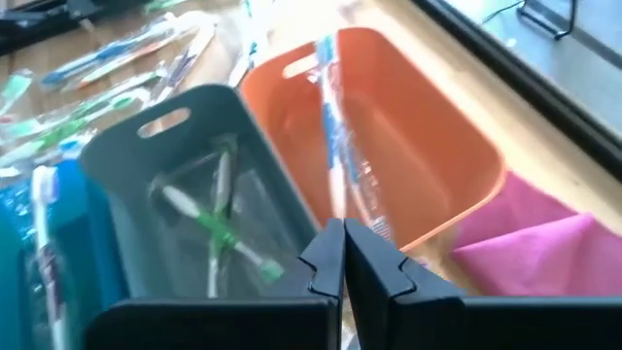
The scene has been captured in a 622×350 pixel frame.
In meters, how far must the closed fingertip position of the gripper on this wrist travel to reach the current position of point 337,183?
0.17

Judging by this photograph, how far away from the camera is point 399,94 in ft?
0.99

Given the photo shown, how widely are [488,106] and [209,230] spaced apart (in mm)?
313

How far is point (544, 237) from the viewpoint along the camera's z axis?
0.25 m

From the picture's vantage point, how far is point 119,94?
388 millimetres

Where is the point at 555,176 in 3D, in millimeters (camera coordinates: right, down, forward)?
(223, 2, 292)

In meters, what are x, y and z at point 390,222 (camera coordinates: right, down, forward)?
(0.064, 0.042, 0.279)

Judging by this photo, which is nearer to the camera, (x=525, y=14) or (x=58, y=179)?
(x=58, y=179)

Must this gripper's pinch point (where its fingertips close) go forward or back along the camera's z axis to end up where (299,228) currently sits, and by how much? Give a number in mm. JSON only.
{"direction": "forward", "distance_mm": 166}

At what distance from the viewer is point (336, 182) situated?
0.28 meters

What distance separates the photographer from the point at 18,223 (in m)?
0.26

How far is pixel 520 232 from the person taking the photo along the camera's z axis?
25.7 cm

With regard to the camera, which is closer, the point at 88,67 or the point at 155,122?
the point at 155,122

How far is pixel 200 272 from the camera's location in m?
0.28

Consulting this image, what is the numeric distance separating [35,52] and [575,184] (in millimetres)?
694

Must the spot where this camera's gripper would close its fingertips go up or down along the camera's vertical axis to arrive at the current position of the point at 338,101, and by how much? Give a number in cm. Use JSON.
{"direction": "up", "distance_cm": 8.5}

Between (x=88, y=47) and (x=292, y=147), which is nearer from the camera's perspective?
(x=292, y=147)

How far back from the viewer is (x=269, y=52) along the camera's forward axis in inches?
16.08

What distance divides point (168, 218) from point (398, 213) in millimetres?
218

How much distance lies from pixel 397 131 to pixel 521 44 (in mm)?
1599

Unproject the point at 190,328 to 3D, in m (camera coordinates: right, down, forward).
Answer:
(-0.014, 0.017, 0.034)

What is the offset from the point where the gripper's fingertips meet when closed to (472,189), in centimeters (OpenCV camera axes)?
(11.3, -0.7, 14.2)

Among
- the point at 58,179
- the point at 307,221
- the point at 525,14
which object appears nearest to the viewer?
the point at 307,221

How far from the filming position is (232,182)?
31.5 cm

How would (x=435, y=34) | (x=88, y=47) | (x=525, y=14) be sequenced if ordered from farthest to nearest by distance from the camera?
1. (x=525, y=14)
2. (x=88, y=47)
3. (x=435, y=34)

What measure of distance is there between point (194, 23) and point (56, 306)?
37.2 centimetres

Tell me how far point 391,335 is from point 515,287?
0.23m
